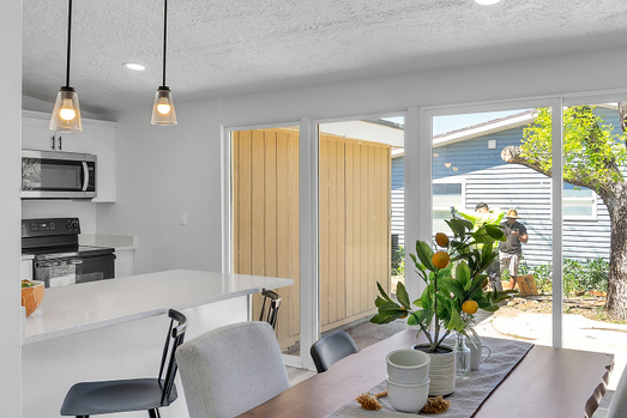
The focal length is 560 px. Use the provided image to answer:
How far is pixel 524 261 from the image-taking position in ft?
11.9

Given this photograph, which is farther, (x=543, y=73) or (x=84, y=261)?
(x=84, y=261)

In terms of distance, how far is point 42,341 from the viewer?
2.28 metres

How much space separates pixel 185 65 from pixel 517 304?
282cm

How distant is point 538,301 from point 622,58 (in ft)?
5.21

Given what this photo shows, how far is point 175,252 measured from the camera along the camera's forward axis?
5.32 meters

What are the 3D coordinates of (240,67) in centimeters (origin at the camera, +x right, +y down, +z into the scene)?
(-51, -101, 405)

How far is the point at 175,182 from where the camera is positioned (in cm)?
531

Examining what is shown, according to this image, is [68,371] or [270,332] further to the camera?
[68,371]

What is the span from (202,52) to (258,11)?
0.85 m

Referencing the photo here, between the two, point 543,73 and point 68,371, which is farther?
point 543,73

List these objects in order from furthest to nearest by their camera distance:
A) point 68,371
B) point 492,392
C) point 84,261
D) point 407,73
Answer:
1. point 84,261
2. point 407,73
3. point 68,371
4. point 492,392

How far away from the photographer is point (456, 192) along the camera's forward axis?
3.95 m

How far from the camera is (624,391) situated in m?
1.51

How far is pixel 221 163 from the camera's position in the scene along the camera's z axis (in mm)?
5016

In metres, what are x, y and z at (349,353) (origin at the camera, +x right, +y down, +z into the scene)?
(0.16, 0.63, 2.41)

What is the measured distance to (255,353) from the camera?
1804mm

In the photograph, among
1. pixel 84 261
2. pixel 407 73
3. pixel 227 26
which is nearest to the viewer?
pixel 227 26

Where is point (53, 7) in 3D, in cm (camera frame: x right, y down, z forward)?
(-136, -106, 304)

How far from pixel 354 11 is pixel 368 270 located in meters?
2.21

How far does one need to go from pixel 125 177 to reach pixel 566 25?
4.27 meters

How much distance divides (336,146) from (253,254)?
1.19 m

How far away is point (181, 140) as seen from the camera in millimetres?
5262
